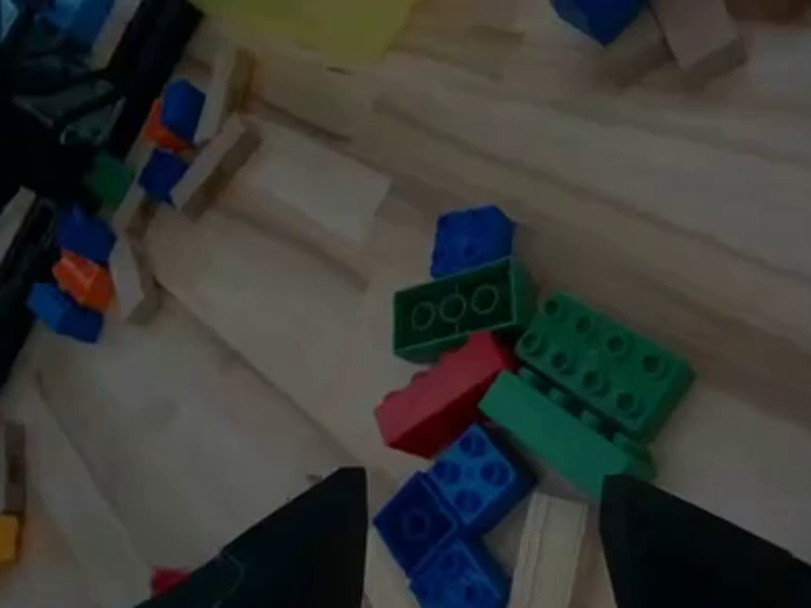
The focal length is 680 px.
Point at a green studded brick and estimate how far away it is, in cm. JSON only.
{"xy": [479, 300], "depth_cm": 30.0}
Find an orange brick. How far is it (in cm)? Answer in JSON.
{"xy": [82, 277], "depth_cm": 51.4}
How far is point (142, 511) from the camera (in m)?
0.428
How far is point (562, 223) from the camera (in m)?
0.310
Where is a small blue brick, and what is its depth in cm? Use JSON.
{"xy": [460, 584], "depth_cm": 26.8}
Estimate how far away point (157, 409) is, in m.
0.448
